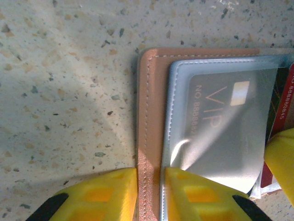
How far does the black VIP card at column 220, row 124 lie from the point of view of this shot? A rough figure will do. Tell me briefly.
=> Estimated at 9 cm.
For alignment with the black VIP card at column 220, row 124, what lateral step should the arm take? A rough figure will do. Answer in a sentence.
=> That's 3 cm right.
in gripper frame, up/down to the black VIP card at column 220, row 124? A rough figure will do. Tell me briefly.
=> Target offset 3 cm up.
